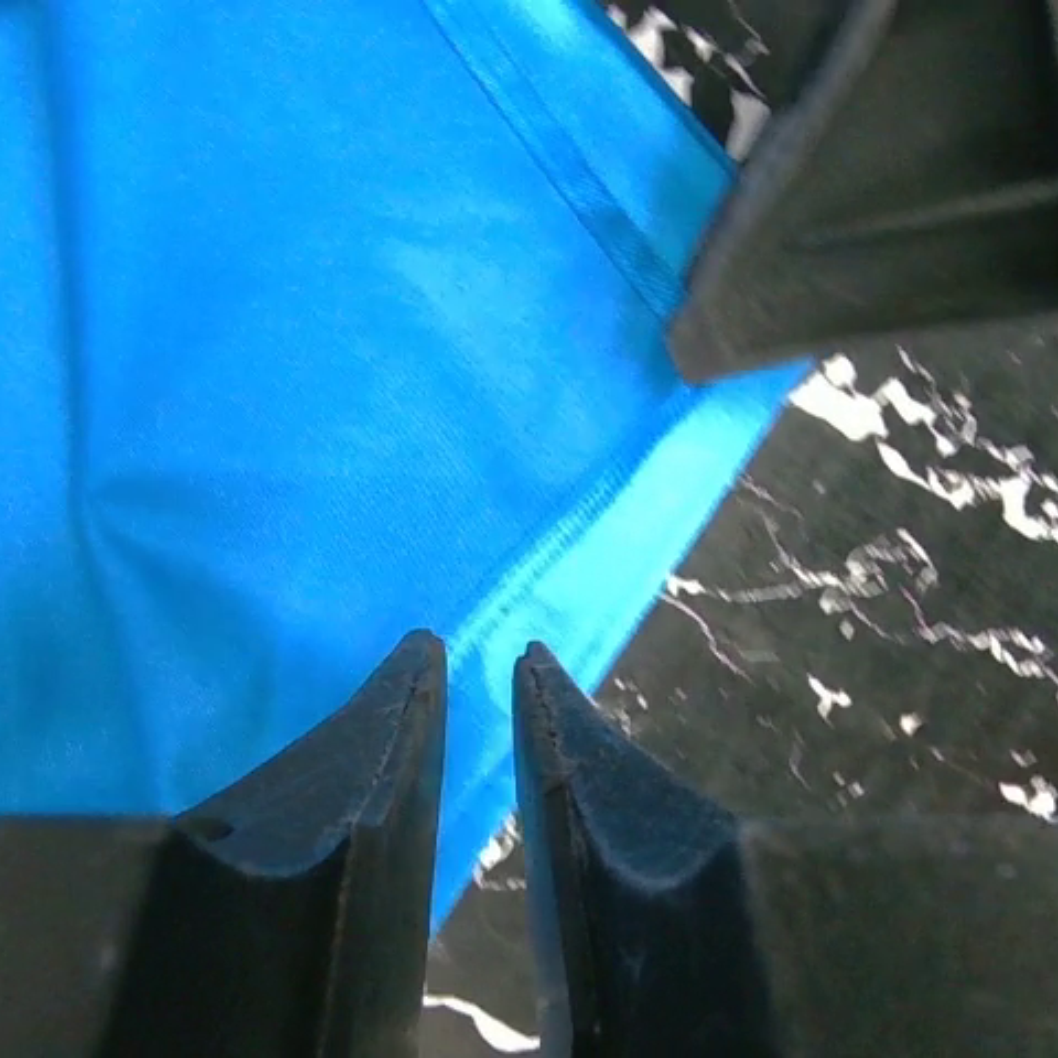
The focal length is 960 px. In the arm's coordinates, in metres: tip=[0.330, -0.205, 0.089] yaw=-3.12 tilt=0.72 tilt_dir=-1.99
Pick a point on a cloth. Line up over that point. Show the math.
Cloth: pixel (126, 384)
Where the gripper would land: (367, 546)
Error right in the image ≈ -0.048 m
Error up in the image ≈ 0.037 m
Image right, in the arm's axes = (cos(yaw), sin(yaw)) = (cos(-3.12), sin(-3.12)) = (-1.000, -0.022)
Image up, in the arm's axes = (-sin(yaw), cos(yaw)) = (0.022, -1.000)
Move = error right × image right + error up × image up = -0.048 × (-1.000, -0.022) + 0.037 × (0.022, -1.000) = (0.049, -0.036) m
New position = tip + move = (0.330, -0.205) + (0.049, -0.036) = (0.379, -0.241) m
Length of the move = √(0.049² + (-0.036)²) = 0.061 m
Lined up before the move (within 0.02 m)? 0.061 ≥ 0.02, so no
